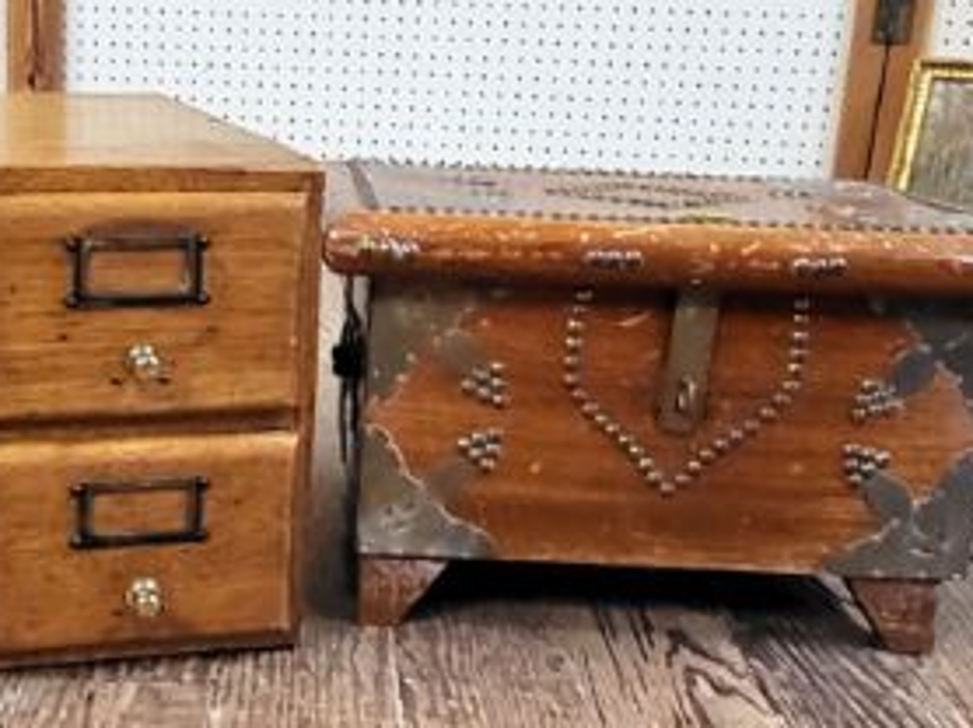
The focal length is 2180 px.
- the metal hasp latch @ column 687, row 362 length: 69 mm.
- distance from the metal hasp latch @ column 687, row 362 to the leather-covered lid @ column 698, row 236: 64 mm.
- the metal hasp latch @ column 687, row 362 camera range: 1041 mm.
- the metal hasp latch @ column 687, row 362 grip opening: 20 mm.
